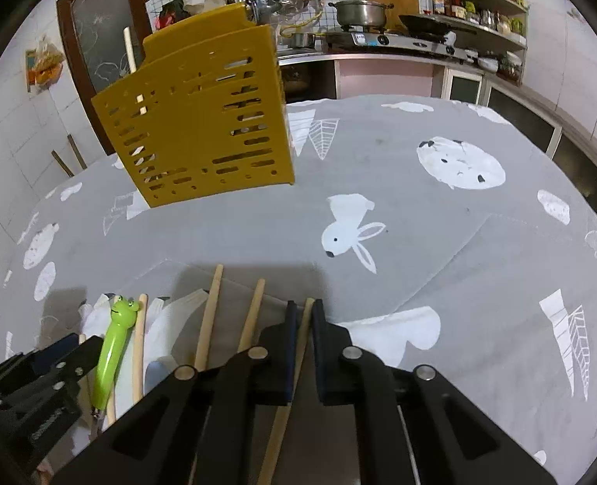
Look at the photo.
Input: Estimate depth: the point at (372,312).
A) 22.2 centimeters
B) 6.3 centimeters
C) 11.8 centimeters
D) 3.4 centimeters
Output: C) 11.8 centimeters
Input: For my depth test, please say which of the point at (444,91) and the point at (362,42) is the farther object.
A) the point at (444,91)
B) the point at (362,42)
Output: A) the point at (444,91)
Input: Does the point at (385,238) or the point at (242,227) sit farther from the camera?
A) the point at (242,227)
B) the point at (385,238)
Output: A) the point at (242,227)
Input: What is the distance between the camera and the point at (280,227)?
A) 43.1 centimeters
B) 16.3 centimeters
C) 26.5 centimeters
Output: B) 16.3 centimeters
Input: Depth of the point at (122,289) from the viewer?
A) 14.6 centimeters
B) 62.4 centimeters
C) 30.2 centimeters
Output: A) 14.6 centimeters
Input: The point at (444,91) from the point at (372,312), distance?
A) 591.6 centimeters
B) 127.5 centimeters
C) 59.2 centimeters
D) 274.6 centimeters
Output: B) 127.5 centimeters
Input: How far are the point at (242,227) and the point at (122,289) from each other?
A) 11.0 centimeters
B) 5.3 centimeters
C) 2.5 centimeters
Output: A) 11.0 centimeters
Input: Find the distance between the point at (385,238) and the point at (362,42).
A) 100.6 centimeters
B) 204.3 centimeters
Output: A) 100.6 centimeters
